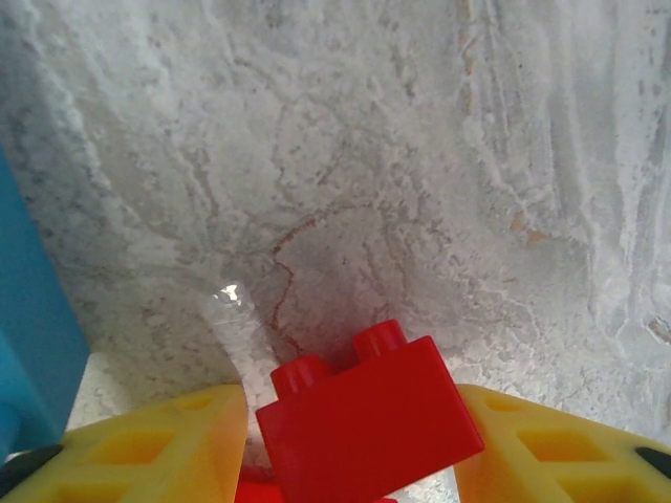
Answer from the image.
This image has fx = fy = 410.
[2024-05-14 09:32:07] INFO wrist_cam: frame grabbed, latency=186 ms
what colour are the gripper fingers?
yellow
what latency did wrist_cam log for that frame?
186 ms
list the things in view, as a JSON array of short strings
["red toy brick", "yellow gripper fingers", "blue object at left edge", "grey worn surface"]
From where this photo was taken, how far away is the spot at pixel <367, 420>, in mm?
65
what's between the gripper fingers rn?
a toy building brick
